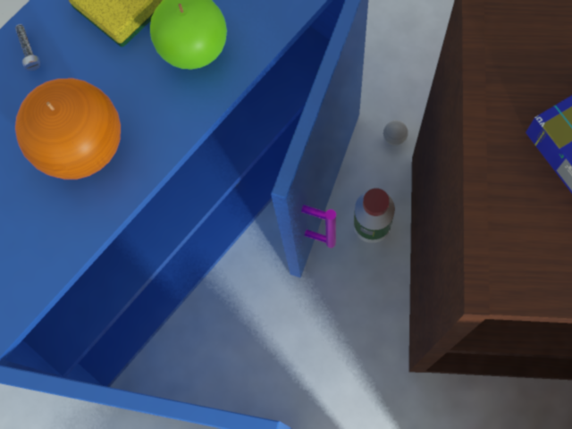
Could you estimate how far the bottle @ [374, 215] is from the camera? Answer: 873 mm
Can you tell if the bolt @ [29, 58] is closer to the camera than the ball @ [395, 132]? Return a boolean. Answer: true
Depth to the spot at [9, 399], please. Answer: 922 mm
From the camera, how far is the spot at [25, 61]? Answer: 684 mm
please estimate depth for the spot at [391, 10] Answer: 1051 mm
What's the camera's distance to the spot at [564, 300]? Answer: 520 mm
How much distance lies between the bolt @ [29, 58] and the bottle @ [374, 215], point to point? Answer: 407 mm
